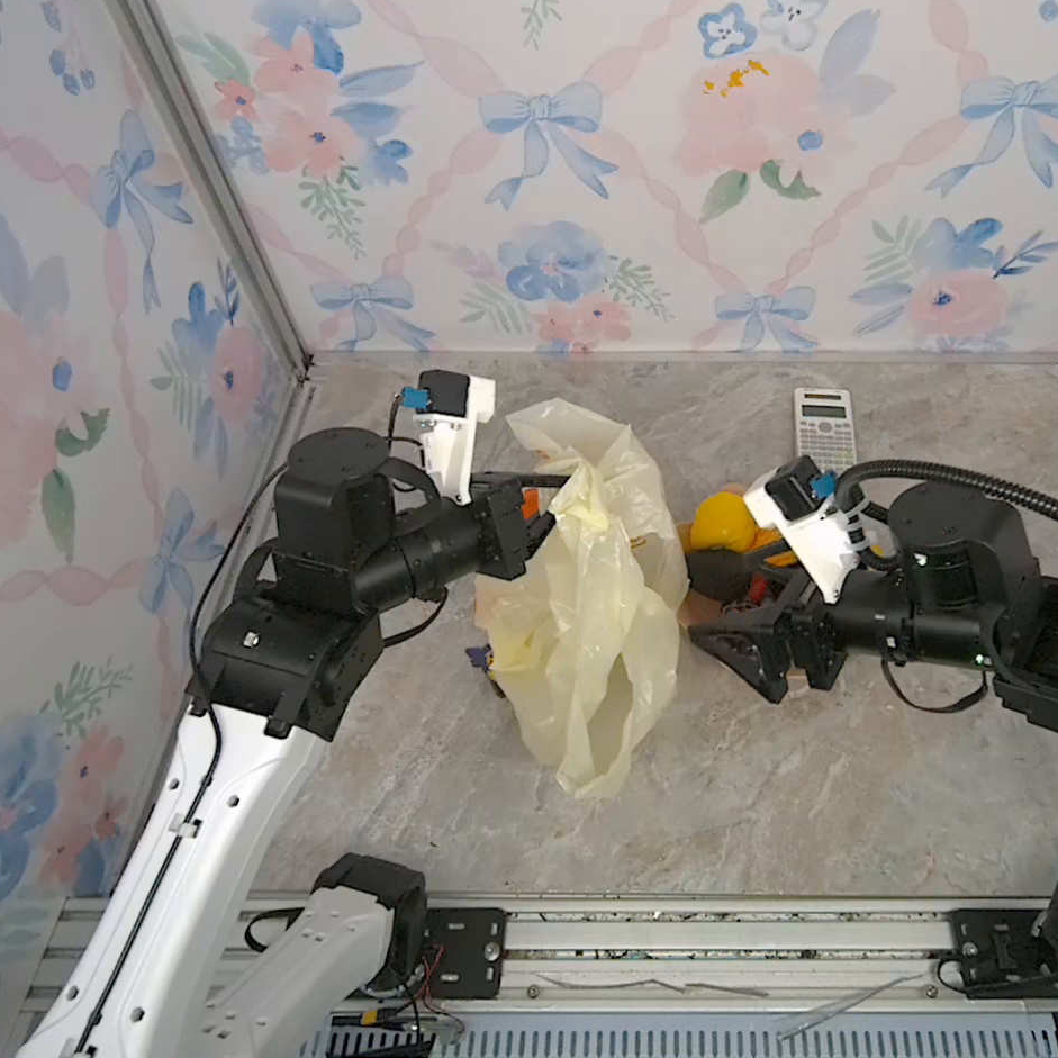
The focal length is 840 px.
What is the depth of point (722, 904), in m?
0.795
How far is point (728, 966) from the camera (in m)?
0.760
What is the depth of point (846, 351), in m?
1.297
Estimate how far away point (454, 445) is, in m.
0.589
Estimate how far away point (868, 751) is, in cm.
87.9
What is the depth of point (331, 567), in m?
0.487
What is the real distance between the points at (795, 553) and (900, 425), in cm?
67.1
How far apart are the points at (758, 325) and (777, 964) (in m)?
0.812
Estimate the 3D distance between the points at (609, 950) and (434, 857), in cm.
18.8
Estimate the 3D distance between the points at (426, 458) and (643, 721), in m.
0.274
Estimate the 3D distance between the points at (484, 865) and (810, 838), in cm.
31.8
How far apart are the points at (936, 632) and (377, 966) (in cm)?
48.8
